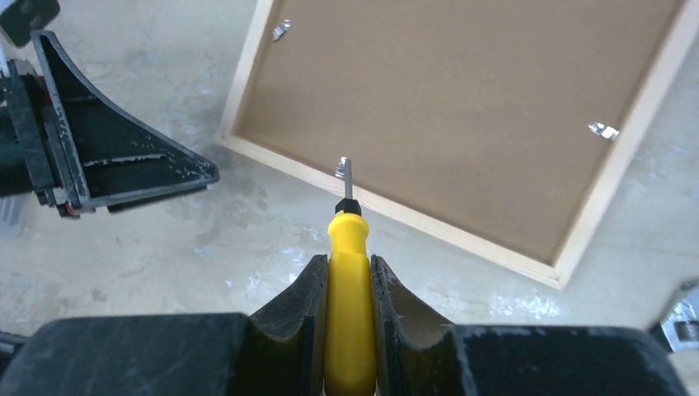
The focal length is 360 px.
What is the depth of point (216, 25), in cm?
35.8
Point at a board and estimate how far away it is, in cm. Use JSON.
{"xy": [450, 90], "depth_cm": 29.7}
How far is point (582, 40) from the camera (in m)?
0.271
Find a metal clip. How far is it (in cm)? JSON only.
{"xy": [600, 129], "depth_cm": 27.1}
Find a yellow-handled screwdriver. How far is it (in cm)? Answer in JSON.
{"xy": [350, 350], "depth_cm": 9.9}
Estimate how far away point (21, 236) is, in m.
0.452
